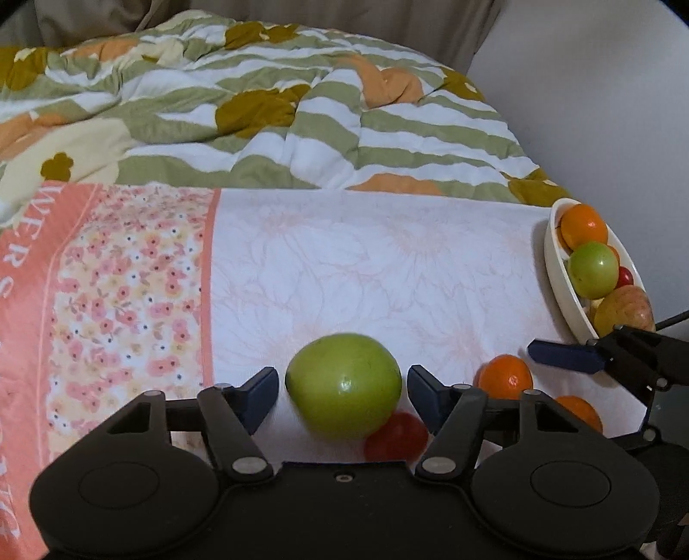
Give me the depth of the bowl near <554, 271>. No need to be exact. Spell it out. -> twenty-three centimetres
Give me the depth of the surface at <562, 280>. No need to be exact. Spell it out. -> twenty-two centimetres
Give me the depth of the cloth near <387, 266>. No need to be exact. Spell it out. -> twenty-one centimetres
Give me the depth of the small red fruit near <397, 437>. No need to be exact. Spell it out. -> fourteen centimetres
Give me the depth of the green apple near <342, 385>. No need to be exact. Spell it out. -> twelve centimetres
Give me the depth of the surface at <213, 359>. No need to be exact. Spell it out. -> sixteen centimetres
What is the depth value of the surface at <211, 298>? No need to be exact. Spell it out. -> seventeen centimetres
